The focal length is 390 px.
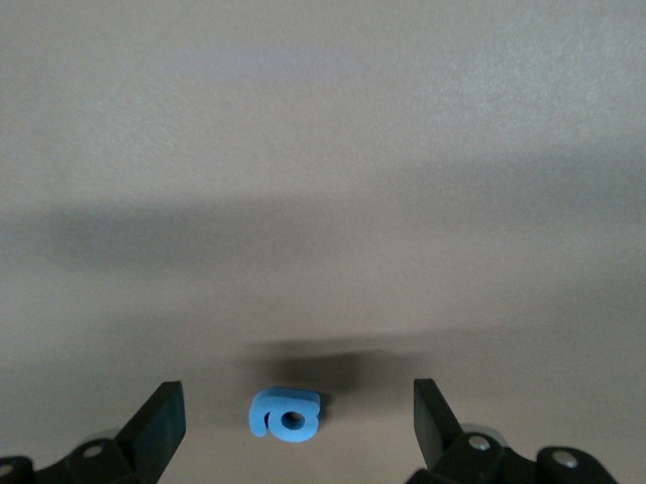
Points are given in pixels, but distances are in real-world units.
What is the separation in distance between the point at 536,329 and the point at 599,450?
72 mm

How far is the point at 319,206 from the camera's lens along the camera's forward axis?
168mm

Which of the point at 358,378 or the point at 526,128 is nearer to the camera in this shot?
the point at 526,128

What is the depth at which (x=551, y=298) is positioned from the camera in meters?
0.17

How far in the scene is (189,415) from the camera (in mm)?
193

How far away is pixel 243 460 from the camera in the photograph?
197 millimetres

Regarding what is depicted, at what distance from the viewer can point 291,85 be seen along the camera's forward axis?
0.520ft

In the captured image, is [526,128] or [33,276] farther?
[33,276]

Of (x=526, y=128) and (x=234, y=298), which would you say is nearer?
(x=526, y=128)

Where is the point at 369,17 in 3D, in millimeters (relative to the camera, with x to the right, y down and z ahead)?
(17, -89, 152)

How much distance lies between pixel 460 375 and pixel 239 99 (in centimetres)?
15.8

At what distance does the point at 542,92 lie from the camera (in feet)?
0.51

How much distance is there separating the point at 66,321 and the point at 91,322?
13 mm

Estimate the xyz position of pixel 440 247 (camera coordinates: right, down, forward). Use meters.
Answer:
(0.050, 0.002, 0.169)

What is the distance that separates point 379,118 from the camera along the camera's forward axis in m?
0.16

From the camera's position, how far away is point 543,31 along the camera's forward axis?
150mm

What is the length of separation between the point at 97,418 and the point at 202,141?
15.0cm
